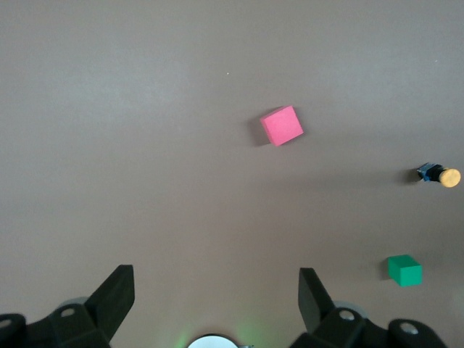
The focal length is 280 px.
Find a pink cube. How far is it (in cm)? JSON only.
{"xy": [283, 127], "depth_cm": 54.1}
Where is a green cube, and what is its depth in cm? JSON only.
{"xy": [404, 270], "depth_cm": 63.4}
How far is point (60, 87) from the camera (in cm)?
56.6
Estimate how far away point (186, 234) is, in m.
0.65
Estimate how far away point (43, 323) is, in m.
0.10
